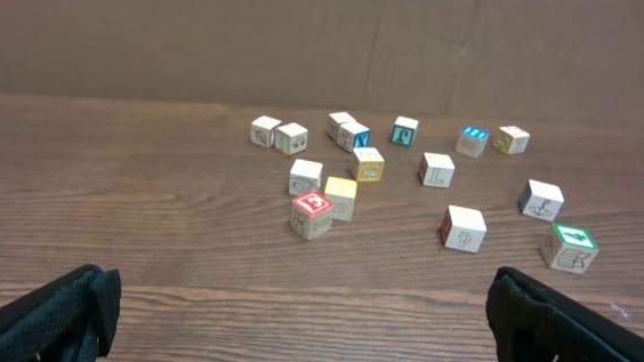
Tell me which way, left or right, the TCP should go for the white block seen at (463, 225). right
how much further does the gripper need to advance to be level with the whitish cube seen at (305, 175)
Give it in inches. about 10.8in
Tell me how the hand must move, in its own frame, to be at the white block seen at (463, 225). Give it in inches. right 6.2in / down 5.2in / forward 8.1in
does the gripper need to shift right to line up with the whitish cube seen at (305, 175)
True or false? true
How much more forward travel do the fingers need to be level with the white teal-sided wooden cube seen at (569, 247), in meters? about 0.187m
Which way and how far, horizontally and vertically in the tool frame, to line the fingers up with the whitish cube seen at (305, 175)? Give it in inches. right 0.6in / down 4.6in
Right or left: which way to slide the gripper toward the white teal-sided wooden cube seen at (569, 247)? right
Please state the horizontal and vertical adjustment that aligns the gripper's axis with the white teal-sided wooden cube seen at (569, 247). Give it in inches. right 9.8in / down 5.6in
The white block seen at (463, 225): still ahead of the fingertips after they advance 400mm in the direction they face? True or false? false
